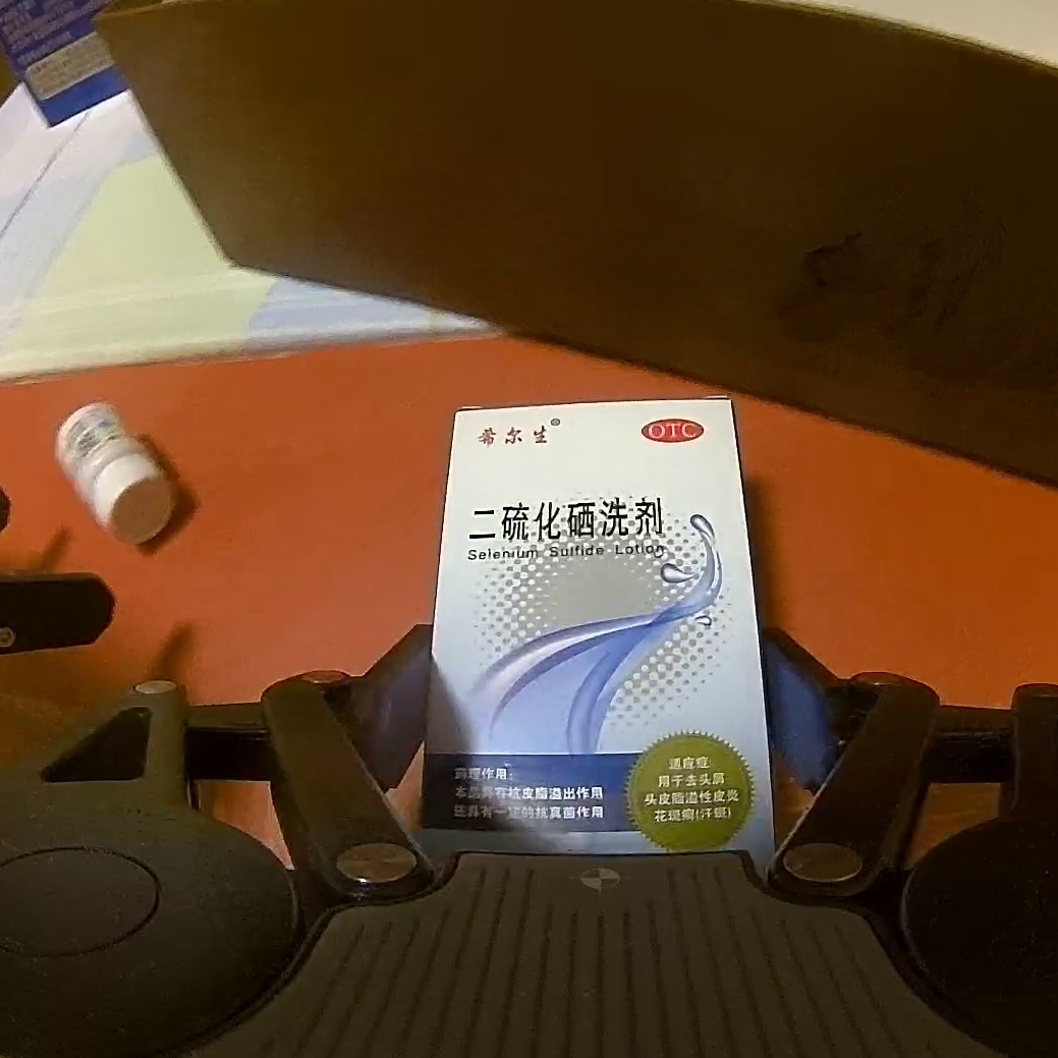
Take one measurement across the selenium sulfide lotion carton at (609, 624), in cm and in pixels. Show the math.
Actual size ≈ 5.5 cm
Opposite edges: (434, 616), (758, 631)
Apparent size = √((758 − 434)² + (631 − 616)²) = 324 px
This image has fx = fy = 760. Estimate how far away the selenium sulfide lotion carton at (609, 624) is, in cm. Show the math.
Distance from the camera = focal length × actual size / apparent size = 760 × 5.5 / 324 = 12.9 cm
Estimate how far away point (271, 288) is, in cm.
26.1
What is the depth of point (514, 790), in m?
0.11
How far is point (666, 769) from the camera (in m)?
0.11
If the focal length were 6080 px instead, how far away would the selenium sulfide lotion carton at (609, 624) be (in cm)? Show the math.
Distance from the camera = focal length × actual size / apparent size = 6080 × 5.5 / 324 = 103.2 cm
